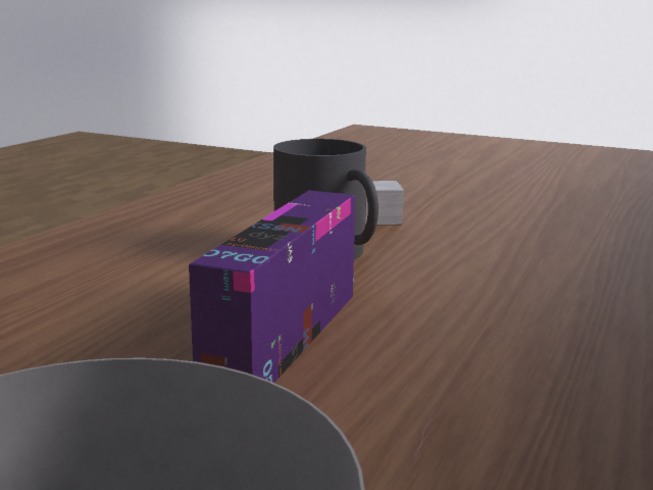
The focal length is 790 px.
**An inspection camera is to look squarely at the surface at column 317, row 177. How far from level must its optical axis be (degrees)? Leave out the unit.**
0

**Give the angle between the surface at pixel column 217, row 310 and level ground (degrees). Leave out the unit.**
90

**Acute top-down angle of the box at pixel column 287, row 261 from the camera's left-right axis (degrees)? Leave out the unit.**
70

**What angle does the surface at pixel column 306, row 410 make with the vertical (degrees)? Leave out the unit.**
1

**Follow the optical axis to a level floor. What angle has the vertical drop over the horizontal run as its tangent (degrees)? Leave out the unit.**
18

